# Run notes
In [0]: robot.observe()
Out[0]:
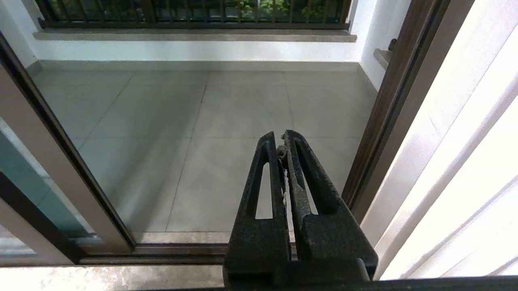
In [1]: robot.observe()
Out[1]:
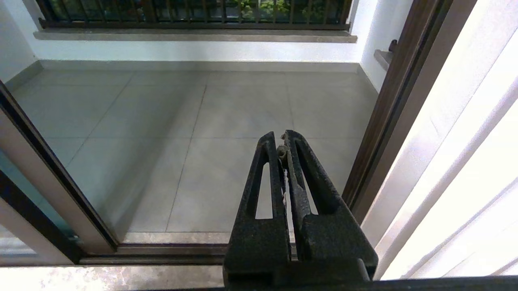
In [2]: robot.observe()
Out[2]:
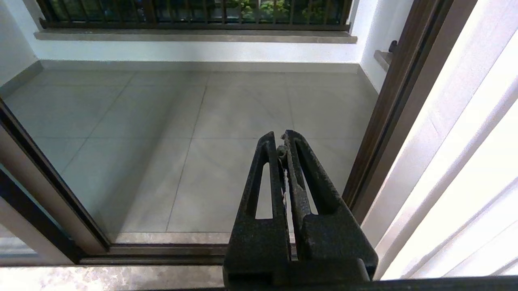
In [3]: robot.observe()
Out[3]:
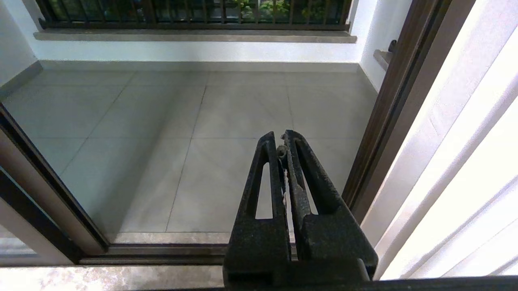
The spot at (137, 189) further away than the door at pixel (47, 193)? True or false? True
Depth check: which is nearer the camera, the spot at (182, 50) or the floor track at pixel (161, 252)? The floor track at pixel (161, 252)
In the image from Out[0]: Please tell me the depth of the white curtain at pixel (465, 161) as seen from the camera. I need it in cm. Around 47 centimetres
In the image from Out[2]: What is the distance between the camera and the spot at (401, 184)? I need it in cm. Around 65 centimetres
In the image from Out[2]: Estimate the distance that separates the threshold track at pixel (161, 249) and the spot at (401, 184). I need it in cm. Around 85 centimetres
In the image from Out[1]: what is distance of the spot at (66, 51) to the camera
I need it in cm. Around 195 centimetres
